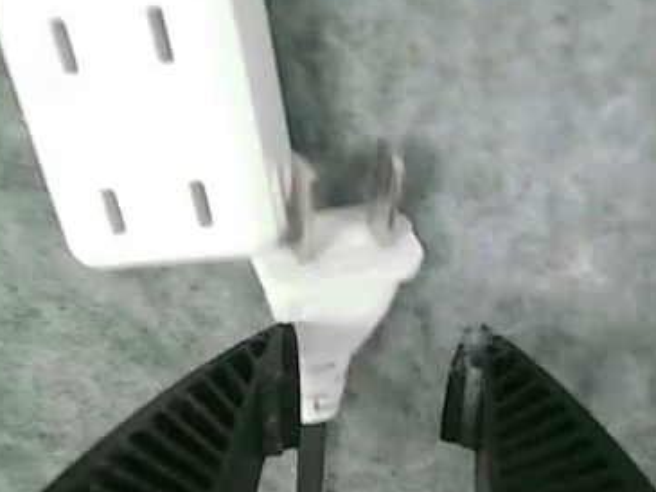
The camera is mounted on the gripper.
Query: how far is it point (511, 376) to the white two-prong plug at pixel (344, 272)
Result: around 2.9cm
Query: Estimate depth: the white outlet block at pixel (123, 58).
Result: around 9.8cm
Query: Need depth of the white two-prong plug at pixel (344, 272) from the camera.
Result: around 12.0cm
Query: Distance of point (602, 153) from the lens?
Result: around 11.7cm
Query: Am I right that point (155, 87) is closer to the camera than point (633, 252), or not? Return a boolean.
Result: true
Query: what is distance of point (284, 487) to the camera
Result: around 16.0cm
